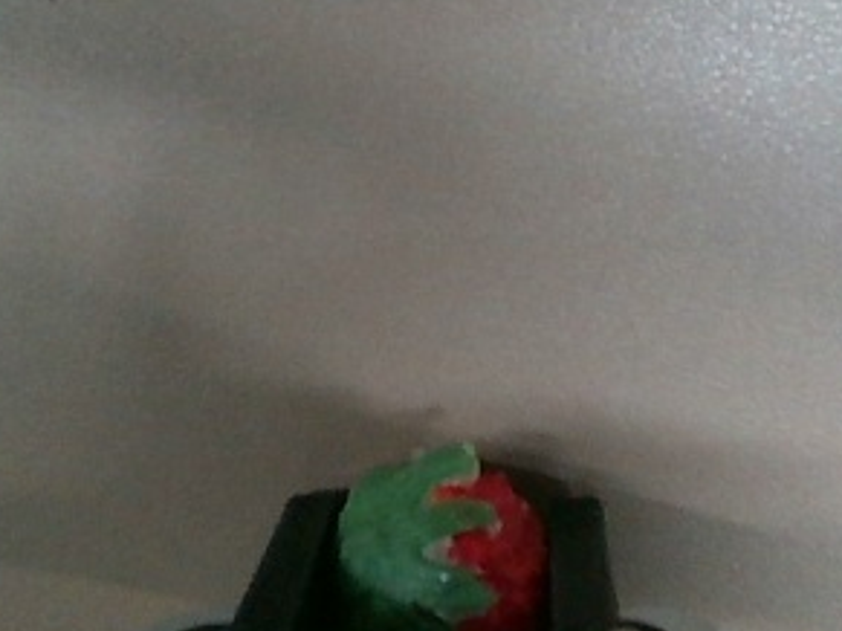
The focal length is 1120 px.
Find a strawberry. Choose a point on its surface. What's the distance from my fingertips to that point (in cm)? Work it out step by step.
Where the fingertips would meet: pixel (445, 565), depth ≈ 16.4 cm
Strawberry: pixel (444, 557), depth ≈ 13.5 cm
Forward = object depth - fingertip depth = 13.5 - 16.4 = -2.9 cm
Right of the fingertips ≈ 0.2 cm
Down from the fingertips ≈ -1.1 cm
Total distance = √(forward² + right² + down²) = √((-2.9)² + 0.2² + (-1.1)²) = 3.1 cm
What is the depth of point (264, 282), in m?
0.15
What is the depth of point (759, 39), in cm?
14.6
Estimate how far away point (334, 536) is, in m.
0.15
